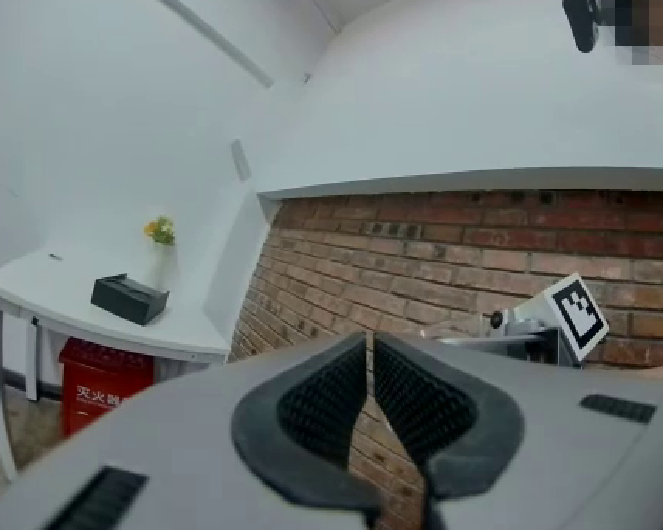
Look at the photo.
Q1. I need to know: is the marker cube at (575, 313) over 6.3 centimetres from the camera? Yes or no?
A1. Yes

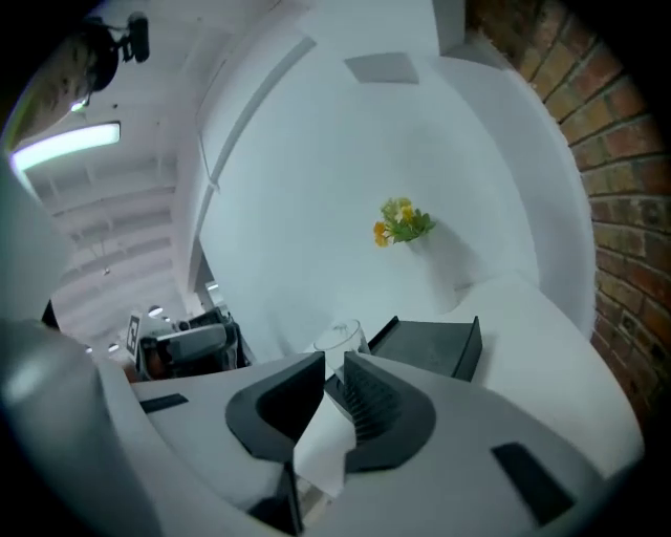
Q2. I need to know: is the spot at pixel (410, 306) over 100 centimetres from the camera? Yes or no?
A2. No

